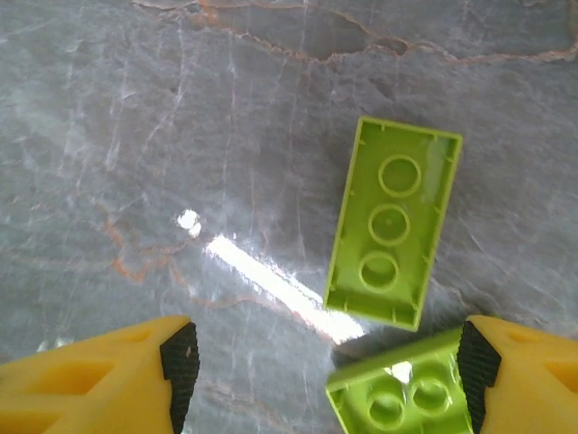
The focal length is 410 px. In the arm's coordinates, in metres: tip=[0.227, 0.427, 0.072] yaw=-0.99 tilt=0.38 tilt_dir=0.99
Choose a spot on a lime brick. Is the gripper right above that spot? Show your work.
Lime brick: pixel (394, 221)
Where the gripper would land: (347, 273)
Offset right in the picture ≈ 0.016 m
Offset up in the picture ≈ 0.018 m
Picture right, in the arm's axes = (cos(yaw), sin(yaw)) = (cos(-0.99), sin(-0.99)) = (0.549, -0.836)
Picture up, in the arm's axes = (-sin(yaw), cos(yaw)) = (0.836, 0.549)
Move = offset right × picture right + offset up × picture up = 0.016 × (0.549, -0.836) + 0.018 × (0.836, 0.549) = (0.024, -0.003) m
New position = tip + move = (0.227, 0.427) + (0.024, -0.003) = (0.251, 0.424) m
Length of the move = √(0.024² + (-0.003)²) = 0.024 m
Lined up (within 0.02 m)? 0.024 ≥ 0.02, so no
